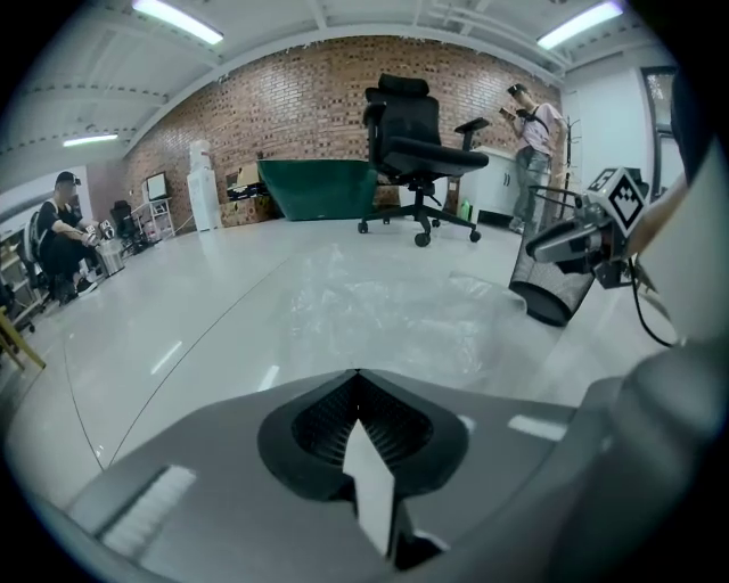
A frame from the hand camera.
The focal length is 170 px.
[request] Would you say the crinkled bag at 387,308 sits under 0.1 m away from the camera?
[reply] nope
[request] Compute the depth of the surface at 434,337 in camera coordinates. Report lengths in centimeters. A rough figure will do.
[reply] 27
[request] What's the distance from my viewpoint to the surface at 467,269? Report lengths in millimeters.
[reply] 518
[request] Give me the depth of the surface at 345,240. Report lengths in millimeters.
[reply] 829
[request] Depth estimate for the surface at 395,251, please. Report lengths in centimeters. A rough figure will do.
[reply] 68
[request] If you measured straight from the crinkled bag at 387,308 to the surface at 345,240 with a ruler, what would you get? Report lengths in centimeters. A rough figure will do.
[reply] 57
